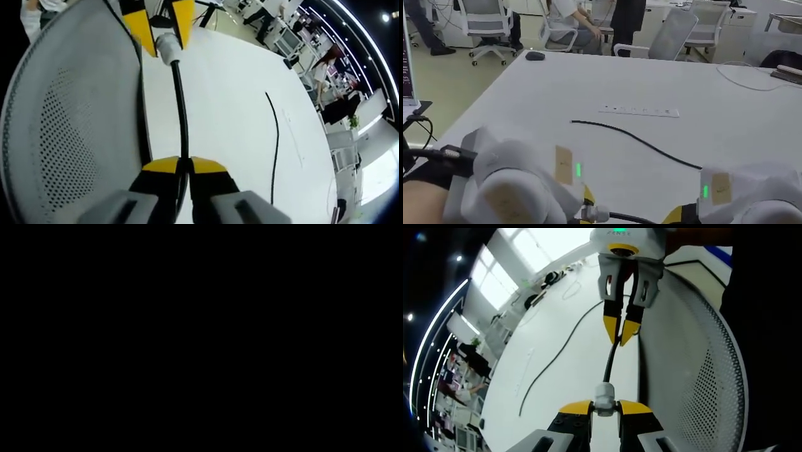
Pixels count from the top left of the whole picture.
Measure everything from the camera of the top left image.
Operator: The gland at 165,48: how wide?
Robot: roughly 2 centimeters
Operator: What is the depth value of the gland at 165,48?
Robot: roughly 12 centimeters
